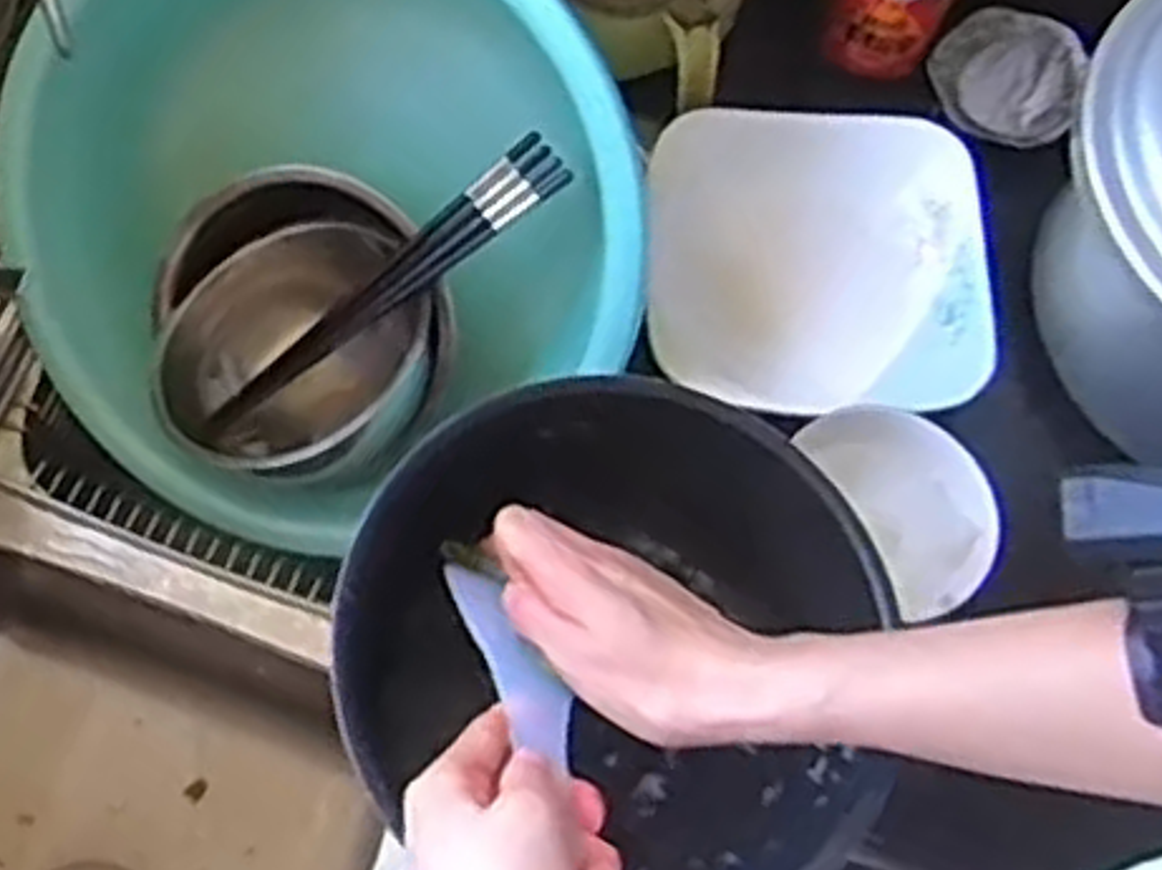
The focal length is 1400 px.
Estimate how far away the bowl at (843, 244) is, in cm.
80.5
